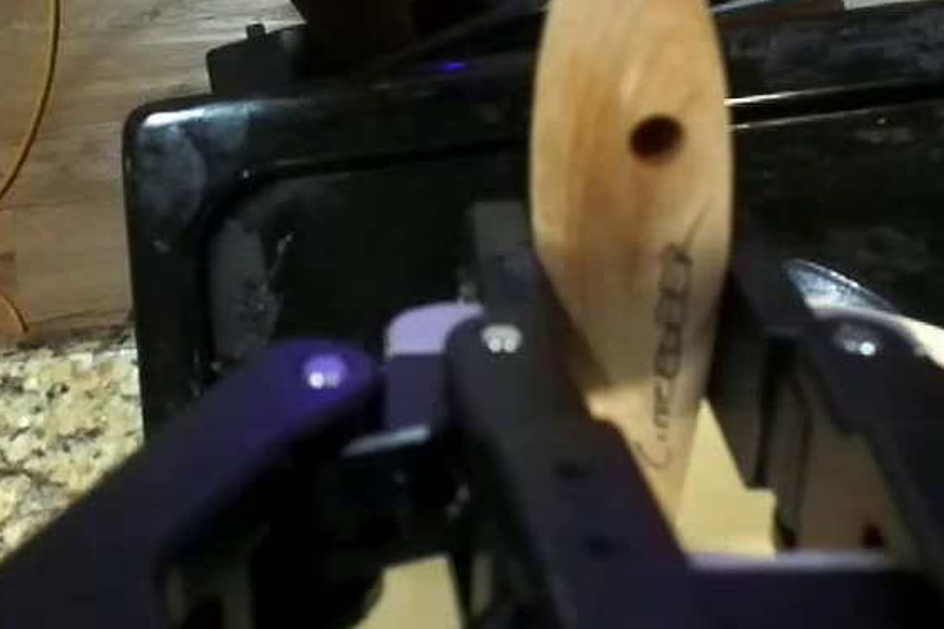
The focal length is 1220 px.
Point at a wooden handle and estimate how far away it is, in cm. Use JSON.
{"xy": [631, 122], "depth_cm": 13.7}
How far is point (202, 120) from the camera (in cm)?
34.8
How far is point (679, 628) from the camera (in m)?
0.078
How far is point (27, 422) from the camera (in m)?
0.402
